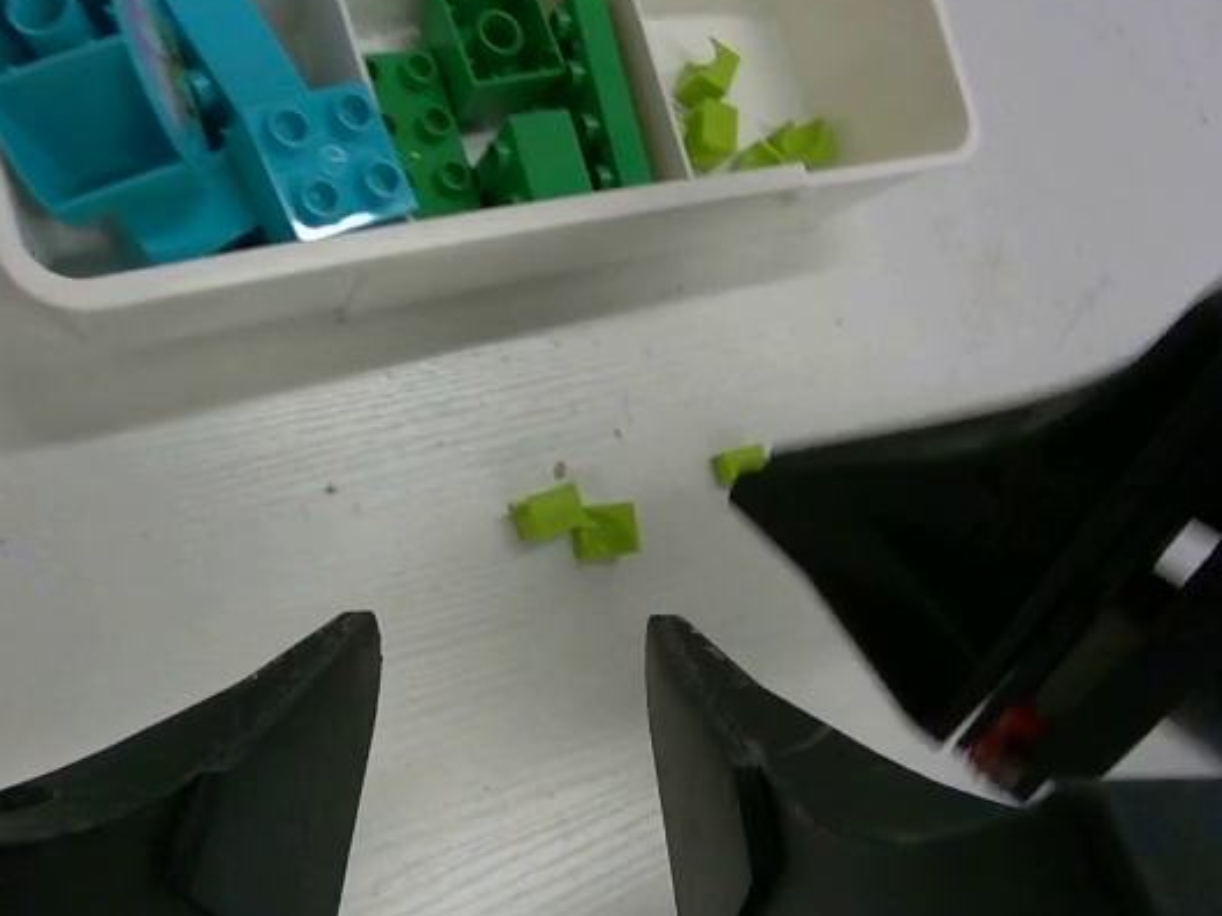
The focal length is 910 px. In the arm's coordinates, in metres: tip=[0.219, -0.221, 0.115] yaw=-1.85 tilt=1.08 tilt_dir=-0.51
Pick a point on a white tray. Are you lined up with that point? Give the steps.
White tray: pixel (849, 45)
Going straight down, the gripper lands at: (382, 650)
Gap right in the image ≈ 0.151 m
Gap up in the image ≈ 0.207 m
Image right, in the arm's axes = (cos(yaw), sin(yaw)) = (cos(-1.85), sin(-1.85)) = (-0.276, -0.961)
Image up, in the arm's axes = (-sin(yaw), cos(yaw)) = (0.961, -0.276)
Move = gap right * image right + gap up * image up = 0.151 * (-0.276, -0.961) + 0.207 * (0.961, -0.276) = (0.157, -0.202) m
Target = tip + move = (0.219, -0.221) + (0.157, -0.202) = (0.376, -0.423) m
Length of the move = sqrt(0.157^2 + (-0.202)^2) = 0.256 m
Lined up (within 0.02 m)? 0.256 >= 0.02, so no
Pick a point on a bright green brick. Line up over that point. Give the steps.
Bright green brick: pixel (608, 534)
Going straight down, the gripper lands at: (382, 650)
Gap right in the image ≈ 0.066 m
Gap up in the image ≈ 0.035 m
Image right, in the arm's axes = (cos(yaw), sin(yaw)) = (cos(-1.85), sin(-1.85)) = (-0.276, -0.961)
Image up, in the arm's axes = (-sin(yaw), cos(yaw)) = (0.961, -0.276)
Move = gap right * image right + gap up * image up = 0.066 * (-0.276, -0.961) + 0.035 * (0.961, -0.276) = (0.015, -0.073) m
Target = tip + move = (0.219, -0.221) + (0.015, -0.073) = (0.234, -0.294) m
Length of the move = sqrt(0.015^2 + (-0.073)^2) = 0.075 m
Lined up to begin with (within 0.02 m)? 0.075 >= 0.02, so no
